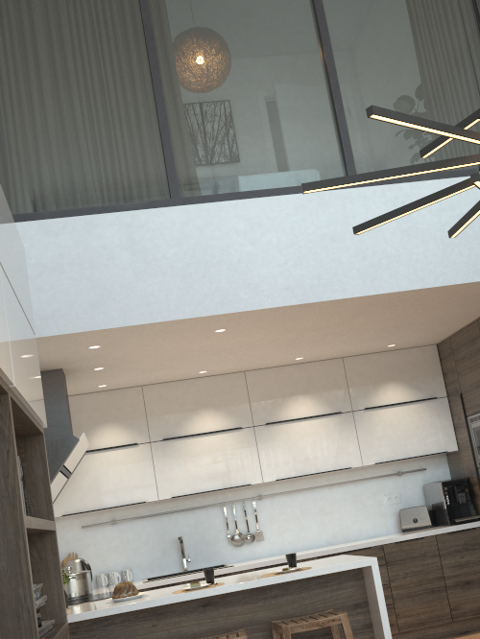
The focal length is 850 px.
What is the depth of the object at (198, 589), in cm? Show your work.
Opposite edges: (175, 590), (224, 585)
Actual size ~ 29.0 cm
Size in pixels = sqrt((224 - 175)**2 + (590 - 585)**2) = 49 px
Depth = focal length * actual size / size in pixels = 850 * 29.0 / 49 = 503.1 cm
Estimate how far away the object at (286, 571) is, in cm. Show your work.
Opposite edges: (261, 577), (311, 567)
Actual size ~ 30.2 cm
Size in pixels = sqrt((311 - 261)**2 + (577 - 567)**2) = 51 px
Depth = focal length * actual size / size in pixels = 850 * 30.2 / 51 = 503.3 cm
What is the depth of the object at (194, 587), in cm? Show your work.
Opposite edges: (177, 591), (214, 585)
Actual size ~ 21.4 cm
Size in pixels = sqrt((214 - 177)**2 + (591 - 585)**2) = 37 px
Depth = focal length * actual size / size in pixels = 850 * 21.4 / 37 = 491.6 cm
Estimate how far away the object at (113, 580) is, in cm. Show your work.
Opposite edges: (93, 583), (132, 577)
Actual size ~ 31.7 cm
Size in pixels = sqrt((132 - 93)**2 + (583 - 577)**2) = 39 px
Depth = focal length * actual size / size in pixels = 850 * 31.7 / 39 = 690.9 cm
